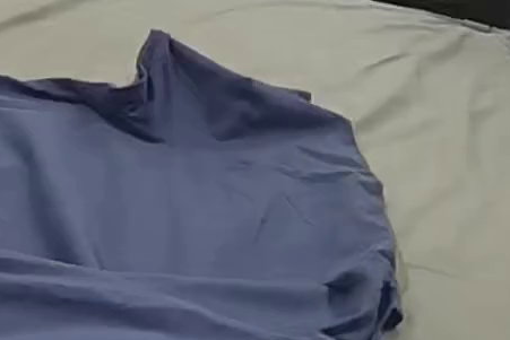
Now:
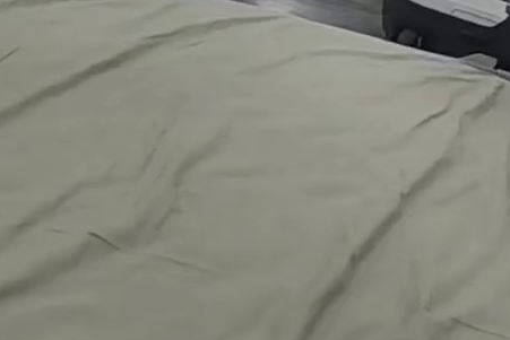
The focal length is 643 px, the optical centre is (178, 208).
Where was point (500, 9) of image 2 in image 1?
out of view
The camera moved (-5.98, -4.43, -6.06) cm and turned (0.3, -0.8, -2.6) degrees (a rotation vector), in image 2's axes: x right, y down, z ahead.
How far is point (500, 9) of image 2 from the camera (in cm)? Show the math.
Match in image 1: out of view, so can't triangulate
Depth ≈ 239.9 cm
